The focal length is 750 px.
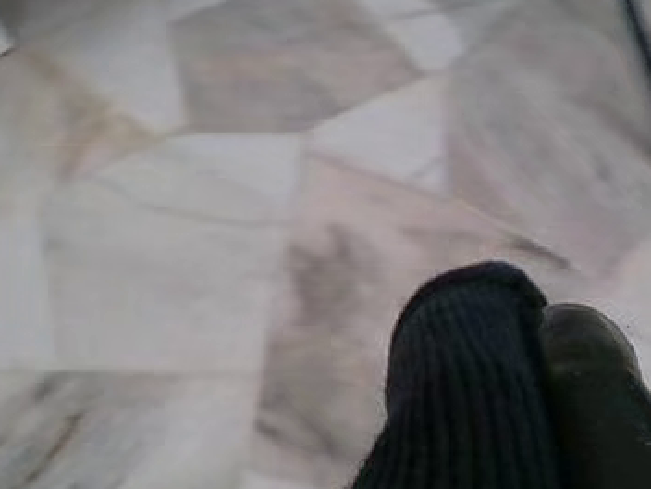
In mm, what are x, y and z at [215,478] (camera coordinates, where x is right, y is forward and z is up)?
(-108, 732, -231)

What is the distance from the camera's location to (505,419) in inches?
2.50

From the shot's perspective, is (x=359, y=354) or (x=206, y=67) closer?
(x=359, y=354)

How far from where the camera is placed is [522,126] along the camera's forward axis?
2.765 feet

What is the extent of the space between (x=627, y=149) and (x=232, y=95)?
483 millimetres

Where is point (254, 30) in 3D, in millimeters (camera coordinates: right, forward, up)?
(-91, 1003, 279)

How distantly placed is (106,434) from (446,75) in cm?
56.2

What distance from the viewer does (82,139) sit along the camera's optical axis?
0.976 metres

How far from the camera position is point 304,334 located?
787 millimetres

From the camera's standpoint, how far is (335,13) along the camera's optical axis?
3.232 ft

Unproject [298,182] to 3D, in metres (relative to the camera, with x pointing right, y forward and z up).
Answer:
(-0.029, 0.877, 0.072)

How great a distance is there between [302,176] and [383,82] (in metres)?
0.158

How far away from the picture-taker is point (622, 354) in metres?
0.081

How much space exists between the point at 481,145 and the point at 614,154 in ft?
0.484

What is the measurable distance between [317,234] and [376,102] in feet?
0.607

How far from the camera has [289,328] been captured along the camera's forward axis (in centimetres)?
79.5

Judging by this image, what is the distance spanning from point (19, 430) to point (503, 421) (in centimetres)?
84.5

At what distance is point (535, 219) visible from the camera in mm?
787

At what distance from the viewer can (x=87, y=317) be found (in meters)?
0.855

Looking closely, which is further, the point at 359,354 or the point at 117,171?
the point at 117,171
